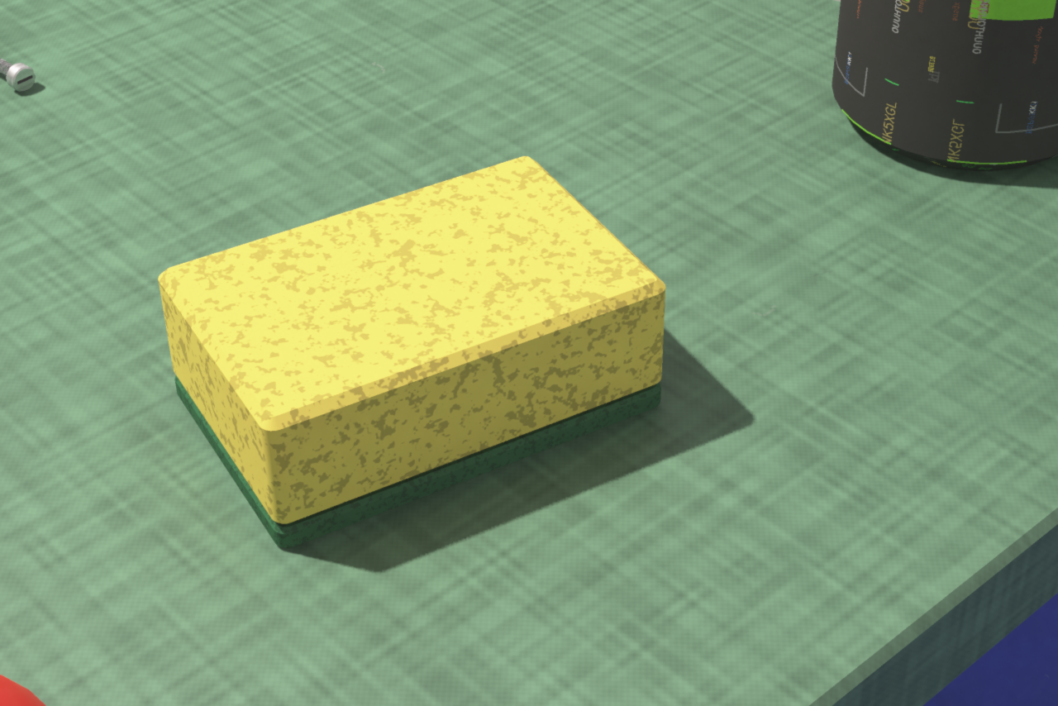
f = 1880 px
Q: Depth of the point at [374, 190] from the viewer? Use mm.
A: 498
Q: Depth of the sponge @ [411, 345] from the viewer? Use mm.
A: 389
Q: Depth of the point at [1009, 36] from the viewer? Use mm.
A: 470
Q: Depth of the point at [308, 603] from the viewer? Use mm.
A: 380
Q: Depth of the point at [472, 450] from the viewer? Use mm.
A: 403
